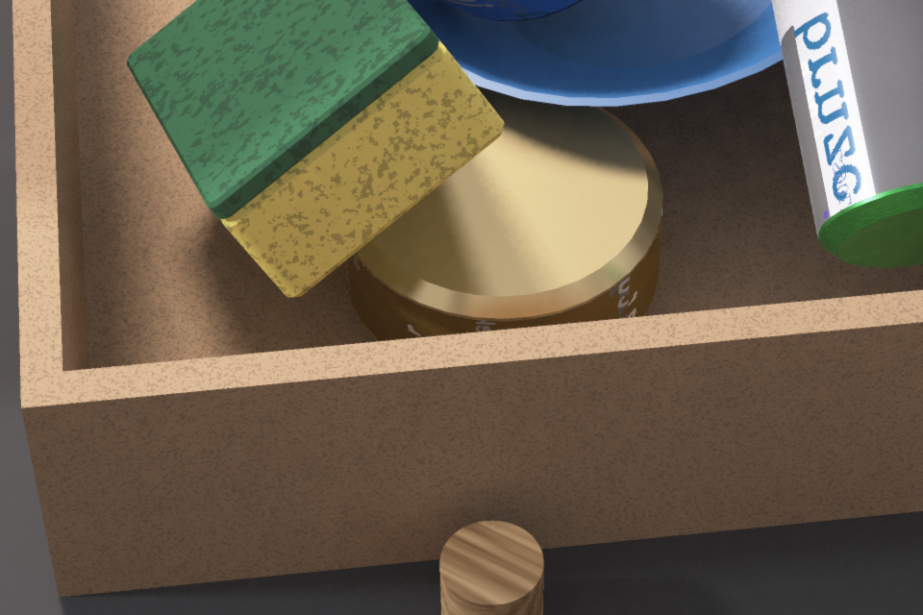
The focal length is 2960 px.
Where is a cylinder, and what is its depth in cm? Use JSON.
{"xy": [491, 571], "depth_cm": 70.9}
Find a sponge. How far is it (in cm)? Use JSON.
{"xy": [311, 121], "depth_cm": 71.1}
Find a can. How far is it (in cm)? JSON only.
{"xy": [521, 233], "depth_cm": 76.4}
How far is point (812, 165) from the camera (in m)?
0.73
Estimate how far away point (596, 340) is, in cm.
69.2
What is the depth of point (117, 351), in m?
0.79
